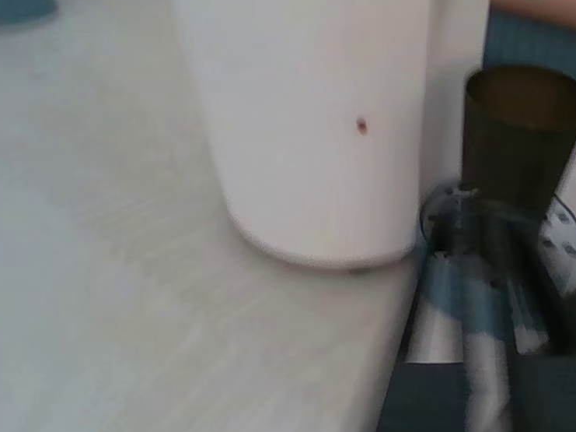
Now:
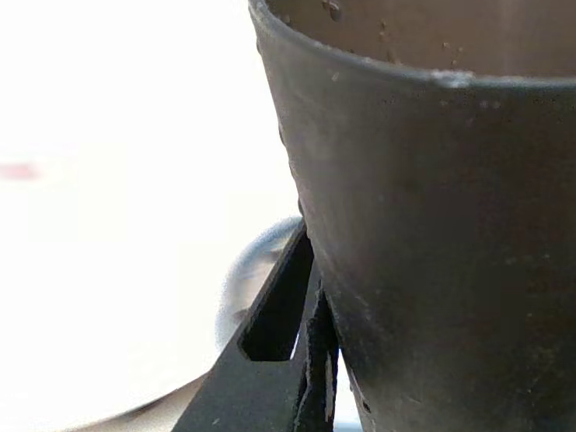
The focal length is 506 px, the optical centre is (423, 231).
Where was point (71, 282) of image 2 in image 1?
[354, 188]
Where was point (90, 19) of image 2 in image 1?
[404, 63]
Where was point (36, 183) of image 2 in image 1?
[360, 135]
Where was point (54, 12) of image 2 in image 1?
[393, 61]
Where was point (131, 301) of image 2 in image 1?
[376, 205]
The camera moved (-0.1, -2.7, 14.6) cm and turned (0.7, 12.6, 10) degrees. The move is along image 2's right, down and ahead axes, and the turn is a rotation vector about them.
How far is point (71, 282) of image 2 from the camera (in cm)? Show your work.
In image 1: (354, 188)
Lens distortion: small
With the camera's turn undone = (354, 188) rotated by (-0.7, -12.6, -10) degrees = (229, 215)
Parallax in x = 229 − 71 = 158 px
Pixels from centre = 229 − 423 = -194 px
Depth = (focal length × move right − pixels from centre × move ahead) ÷ parallax = (506 × (-0.1) − (-194) × 14.6) ÷ 158 = (-50.6 − (-2832.4)) ÷ 158 = 2781.8 ÷ 158 = 17.6 cm
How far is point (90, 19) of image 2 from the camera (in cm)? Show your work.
In image 1: (404, 63)
Lens distortion: small
With the camera's turn undone = (404, 63) rotated by (-0.7, -12.6, -10) degrees = (261, 79)
Parallax in x = 261 − 90 = 171 px
Pixels from centre = 261 − 423 = -162 px
Depth = (focal length × move right − pixels from centre × move ahead) ÷ parallax = (506 × (-0.1) − (-162) × 14.6) ÷ 171 = (-50.6 − (-2365.2)) ÷ 171 = 2314.6 ÷ 171 = 13.5 cm
